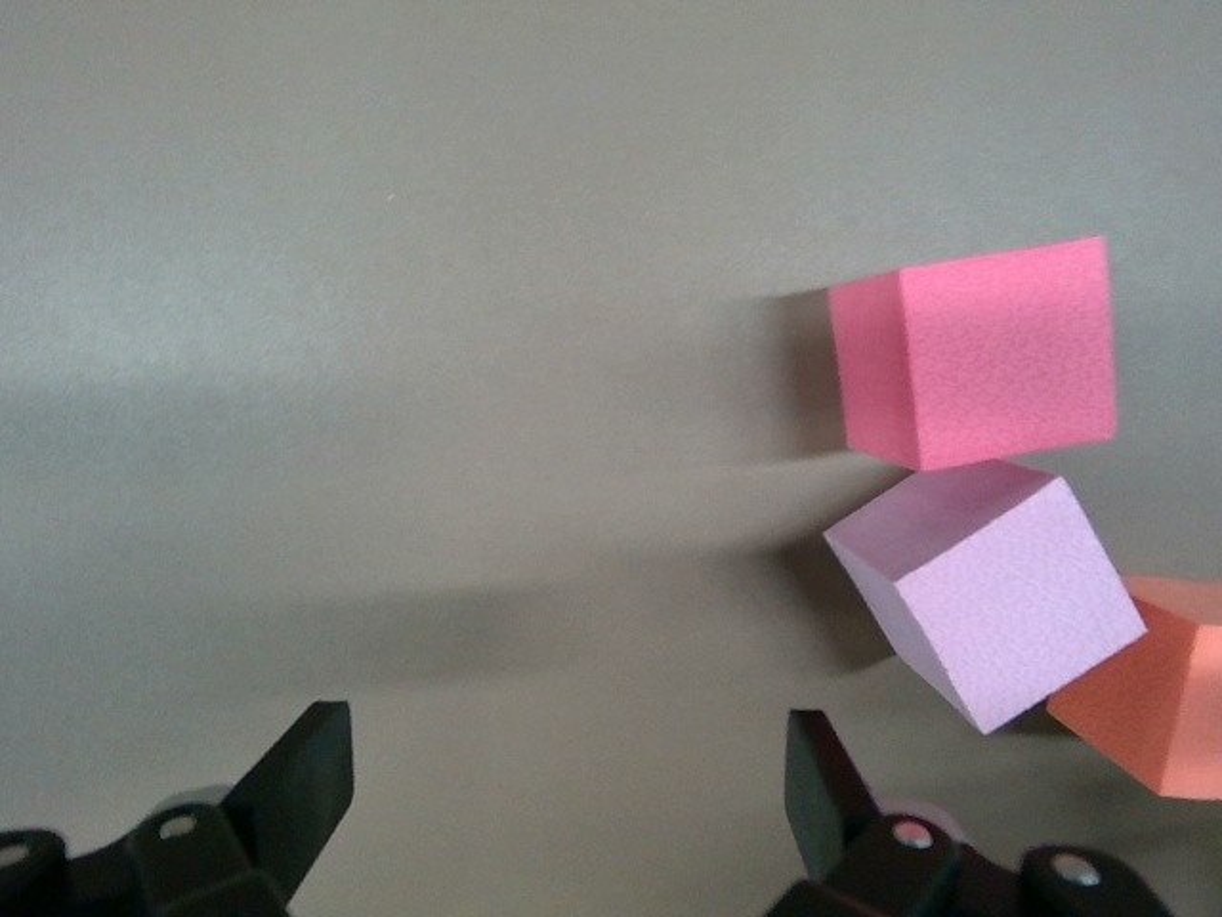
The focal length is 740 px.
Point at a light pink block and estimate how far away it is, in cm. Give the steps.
Pixel: (974, 358)
Endpoints: (963, 260), (995, 457)
Size in the image = √((995 - 963)² + (457 - 260)²) = 200 px
True size ≈ 5.8 cm
Depth = focal length · true size / size in the image = 740 · 5.8 / 200 = 21.5 cm
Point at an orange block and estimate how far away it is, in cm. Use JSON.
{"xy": [1148, 705], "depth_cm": 24.8}
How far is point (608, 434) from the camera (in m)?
0.27
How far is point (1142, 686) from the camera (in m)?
0.25
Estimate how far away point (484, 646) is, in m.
0.28
